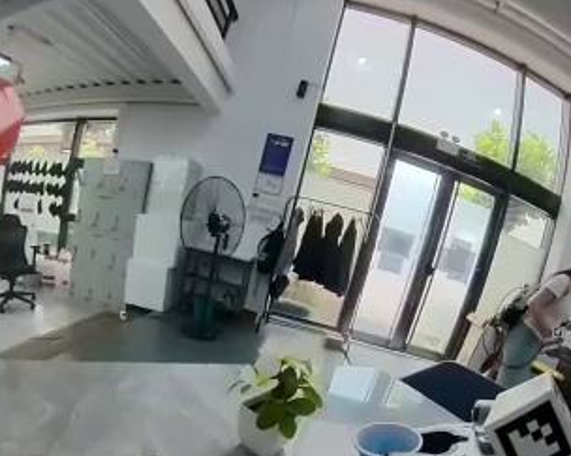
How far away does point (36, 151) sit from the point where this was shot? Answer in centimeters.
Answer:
It's about 388.2 cm away.
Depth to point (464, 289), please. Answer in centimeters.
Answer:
Estimated at 341.0 cm.
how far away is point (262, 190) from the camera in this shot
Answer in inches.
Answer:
130.6 in.
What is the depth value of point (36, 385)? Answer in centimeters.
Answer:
I'd say 29.9 cm.
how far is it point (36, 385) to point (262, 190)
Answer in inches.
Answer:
It's about 121.5 in.
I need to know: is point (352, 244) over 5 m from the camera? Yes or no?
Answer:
No.
